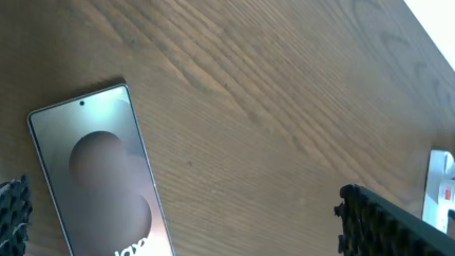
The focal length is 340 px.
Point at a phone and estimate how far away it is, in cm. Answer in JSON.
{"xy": [86, 133], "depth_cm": 25.5}
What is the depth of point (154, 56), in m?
0.305
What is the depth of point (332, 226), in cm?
45.8
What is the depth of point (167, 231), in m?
0.295
